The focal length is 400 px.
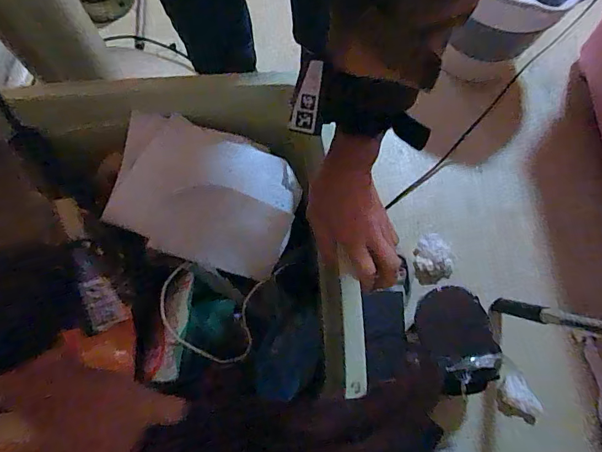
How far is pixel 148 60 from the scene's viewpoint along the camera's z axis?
0.94 m

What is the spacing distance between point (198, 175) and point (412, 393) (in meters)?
0.45

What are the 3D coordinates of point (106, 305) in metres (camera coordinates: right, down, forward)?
(-0.142, 0.058, 0.294)

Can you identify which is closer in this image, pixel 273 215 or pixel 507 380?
pixel 273 215

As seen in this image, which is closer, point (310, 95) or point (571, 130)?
point (310, 95)

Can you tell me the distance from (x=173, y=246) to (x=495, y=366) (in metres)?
0.50

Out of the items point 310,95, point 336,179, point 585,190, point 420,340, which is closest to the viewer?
point 310,95

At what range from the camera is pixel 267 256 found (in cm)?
50.1

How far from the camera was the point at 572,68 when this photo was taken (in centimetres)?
94.4

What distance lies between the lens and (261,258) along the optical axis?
502mm

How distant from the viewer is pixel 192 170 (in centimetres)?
49.7

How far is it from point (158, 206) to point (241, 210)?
100 mm

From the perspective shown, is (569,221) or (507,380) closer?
(507,380)

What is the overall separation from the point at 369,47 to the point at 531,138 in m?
0.75

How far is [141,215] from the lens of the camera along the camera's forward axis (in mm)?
482

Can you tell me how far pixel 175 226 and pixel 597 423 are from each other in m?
0.72

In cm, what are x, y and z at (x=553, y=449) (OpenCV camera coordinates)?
(39.6, 35.0, 62.9)

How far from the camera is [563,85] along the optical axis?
0.93 meters

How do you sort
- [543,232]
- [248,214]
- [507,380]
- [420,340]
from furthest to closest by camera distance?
1. [543,232]
2. [507,380]
3. [420,340]
4. [248,214]

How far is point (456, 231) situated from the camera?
782mm

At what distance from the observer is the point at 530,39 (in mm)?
844

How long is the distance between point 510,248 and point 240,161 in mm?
555

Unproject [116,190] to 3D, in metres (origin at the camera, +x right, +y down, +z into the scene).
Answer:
(-0.230, -0.043, 0.498)
